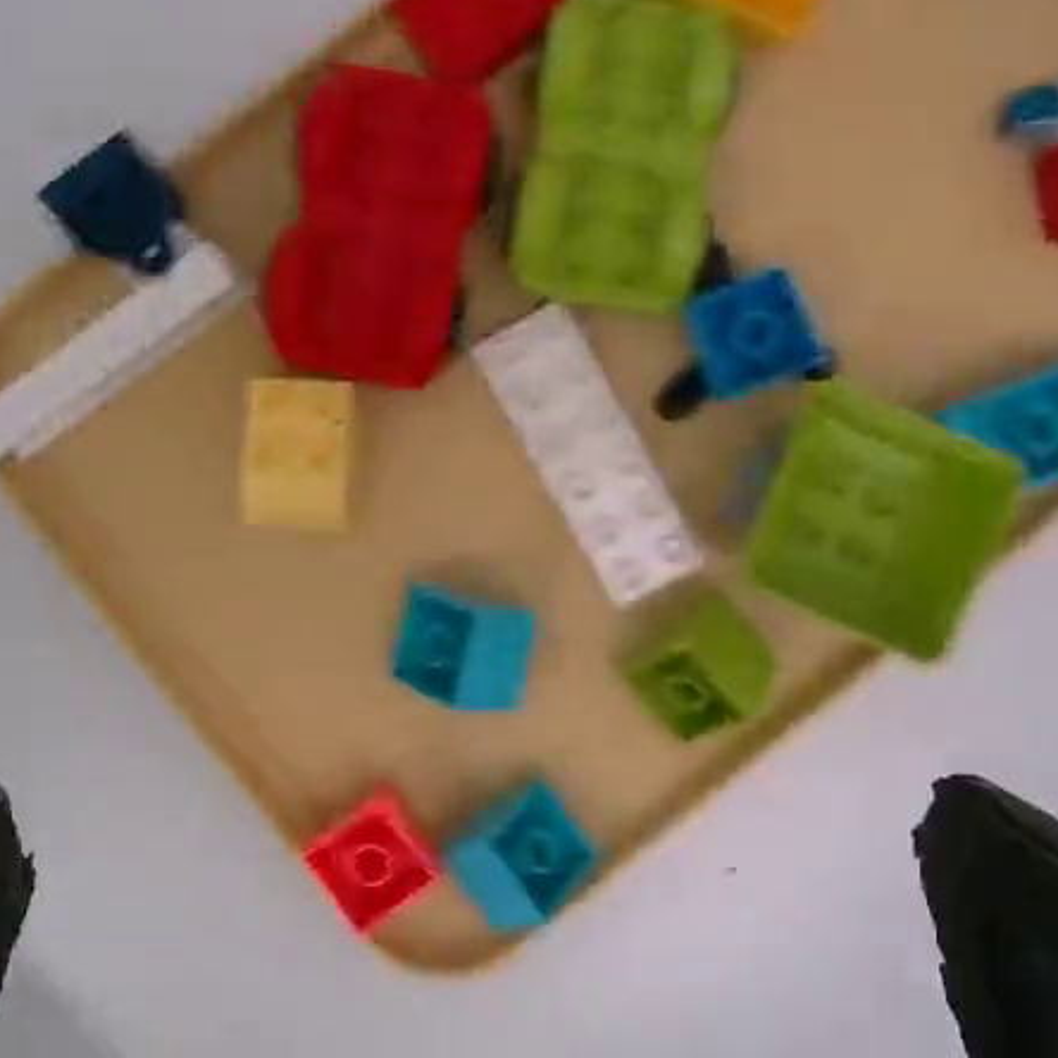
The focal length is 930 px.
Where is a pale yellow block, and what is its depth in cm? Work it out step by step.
Location: (301, 453)
Endpoints: (296, 529), (304, 379)
Span in pixels = √((304 - 296)² + (529 - 379)²) = 150 px
Physical span ≈ 4.7 cm
Depth = focal length · physical span / span in pixels = 930 · 4.7 / 150 = 29.1 cm
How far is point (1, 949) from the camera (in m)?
0.090
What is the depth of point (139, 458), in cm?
30.9
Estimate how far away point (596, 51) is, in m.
0.281
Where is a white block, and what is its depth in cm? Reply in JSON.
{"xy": [94, 356], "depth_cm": 26.6}
